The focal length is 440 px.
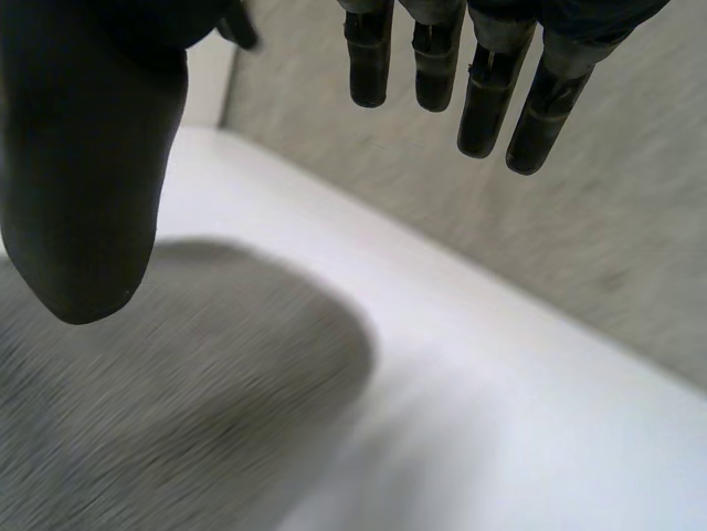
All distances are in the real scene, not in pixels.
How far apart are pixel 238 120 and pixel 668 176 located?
744mm

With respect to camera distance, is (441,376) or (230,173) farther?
(230,173)

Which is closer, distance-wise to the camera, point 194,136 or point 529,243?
point 529,243

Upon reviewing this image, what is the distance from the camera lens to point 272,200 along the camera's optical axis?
0.63 m

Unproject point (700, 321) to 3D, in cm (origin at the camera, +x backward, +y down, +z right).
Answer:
(-49.8, 6.9, 40.6)

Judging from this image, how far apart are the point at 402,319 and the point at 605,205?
31.5cm

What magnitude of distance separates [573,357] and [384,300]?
23.0 cm

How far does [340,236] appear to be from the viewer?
58.5 centimetres

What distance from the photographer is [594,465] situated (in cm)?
32.5

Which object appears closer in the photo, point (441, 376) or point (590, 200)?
point (441, 376)

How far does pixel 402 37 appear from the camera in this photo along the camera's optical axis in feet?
2.17

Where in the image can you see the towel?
(167,377)

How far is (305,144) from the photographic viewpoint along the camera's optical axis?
0.80 metres

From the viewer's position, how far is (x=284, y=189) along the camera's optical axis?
0.69 meters

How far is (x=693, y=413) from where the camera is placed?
47.2 cm

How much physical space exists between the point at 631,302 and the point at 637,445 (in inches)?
8.67

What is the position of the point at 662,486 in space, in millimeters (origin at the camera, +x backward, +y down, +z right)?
(-332, 172, 240)

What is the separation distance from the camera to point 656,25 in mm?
485
